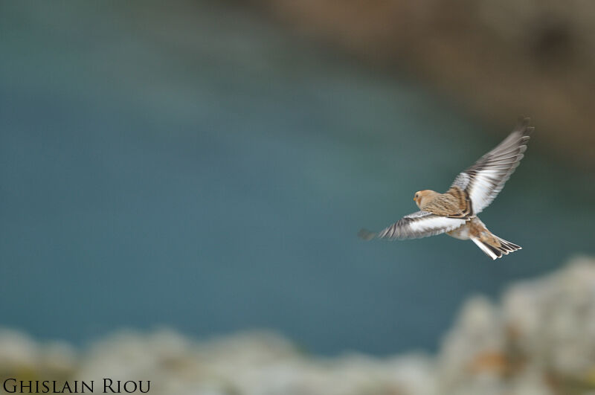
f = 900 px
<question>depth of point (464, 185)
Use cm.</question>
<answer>Roughly 127cm</answer>
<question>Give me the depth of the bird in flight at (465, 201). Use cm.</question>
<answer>Roughly 122cm</answer>
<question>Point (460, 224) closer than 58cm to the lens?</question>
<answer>No</answer>
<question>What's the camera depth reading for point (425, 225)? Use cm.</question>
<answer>Roughly 117cm</answer>
